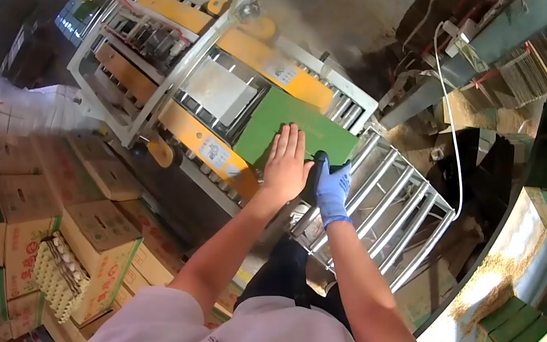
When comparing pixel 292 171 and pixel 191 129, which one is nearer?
pixel 292 171

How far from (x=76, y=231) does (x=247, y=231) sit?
861 mm

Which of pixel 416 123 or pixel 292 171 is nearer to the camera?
pixel 292 171

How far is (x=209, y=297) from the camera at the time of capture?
38.5 centimetres

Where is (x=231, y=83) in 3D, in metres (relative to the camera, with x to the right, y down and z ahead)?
(-0.107, -0.223, 0.602)

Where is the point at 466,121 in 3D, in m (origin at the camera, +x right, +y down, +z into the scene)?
(0.722, -0.191, 0.702)

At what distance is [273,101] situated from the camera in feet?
1.967

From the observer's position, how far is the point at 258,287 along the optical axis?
64.6cm

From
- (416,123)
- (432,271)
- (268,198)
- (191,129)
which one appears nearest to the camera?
(268,198)

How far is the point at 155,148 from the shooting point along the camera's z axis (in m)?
0.637

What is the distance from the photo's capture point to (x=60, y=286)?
0.648 metres

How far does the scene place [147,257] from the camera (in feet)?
3.494

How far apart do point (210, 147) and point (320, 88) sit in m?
0.319

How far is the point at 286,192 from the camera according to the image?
1.656 ft

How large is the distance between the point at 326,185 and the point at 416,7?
62.5 cm

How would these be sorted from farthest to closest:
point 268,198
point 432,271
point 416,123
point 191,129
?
1. point 416,123
2. point 432,271
3. point 191,129
4. point 268,198

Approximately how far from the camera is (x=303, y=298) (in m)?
0.549

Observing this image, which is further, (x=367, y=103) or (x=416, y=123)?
(x=416, y=123)

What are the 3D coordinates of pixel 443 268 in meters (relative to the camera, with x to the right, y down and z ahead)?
(0.814, 0.457, 0.907)

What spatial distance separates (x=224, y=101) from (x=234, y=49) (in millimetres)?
149

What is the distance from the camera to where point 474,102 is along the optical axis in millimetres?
693

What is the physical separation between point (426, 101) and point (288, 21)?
1.072m

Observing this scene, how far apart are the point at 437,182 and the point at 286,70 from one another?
117.3 cm
